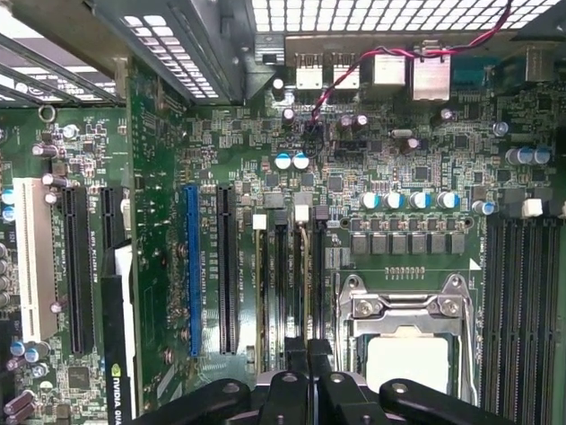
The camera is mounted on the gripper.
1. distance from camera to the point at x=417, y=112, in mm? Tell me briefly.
Roughly 185 mm from the viewpoint.
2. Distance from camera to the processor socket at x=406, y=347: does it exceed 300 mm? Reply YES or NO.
NO
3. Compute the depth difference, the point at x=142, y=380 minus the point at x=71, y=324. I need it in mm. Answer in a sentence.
My estimate is -64 mm.
